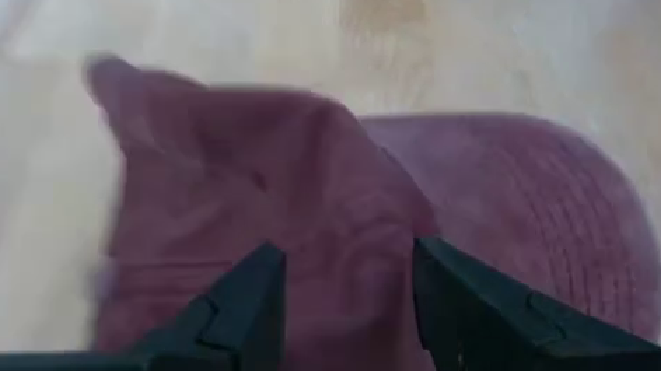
In camera coordinates, pixel (394, 20) has a depth of twenty-three centimetres.
The real-world distance between pixel (405, 94) and pixel (263, 34) is approximately eight centimetres.
In this image, the depth of pixel (660, 118) is roughly twenty-one centimetres.
Between pixel (380, 91) and pixel (157, 189), the lens is nearest to pixel (157, 189).
Given pixel (263, 34) and pixel (279, 340), the farther one from the lens is pixel (263, 34).
The camera sees pixel (405, 94) at a depth of twenty-one centimetres.
The distance from pixel (157, 189) to pixel (660, 118) is twenty-two centimetres.
